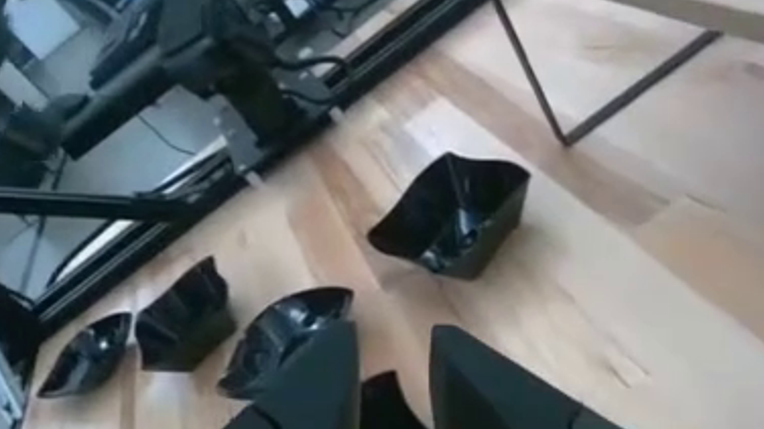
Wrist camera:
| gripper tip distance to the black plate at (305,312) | 33.2cm |
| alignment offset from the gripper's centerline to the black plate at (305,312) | left 2.8cm, down 14.5cm |
